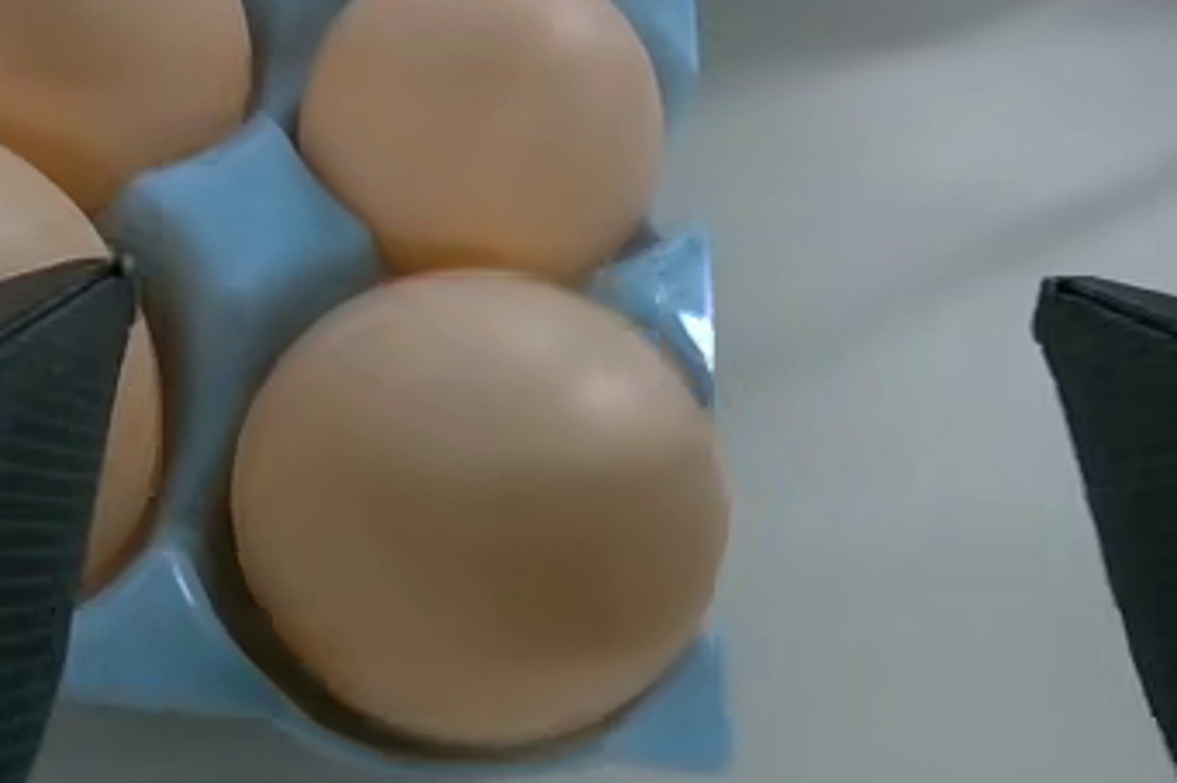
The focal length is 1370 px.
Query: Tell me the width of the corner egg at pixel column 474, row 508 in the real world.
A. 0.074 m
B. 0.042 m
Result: B
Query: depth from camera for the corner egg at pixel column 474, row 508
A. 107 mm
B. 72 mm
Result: A
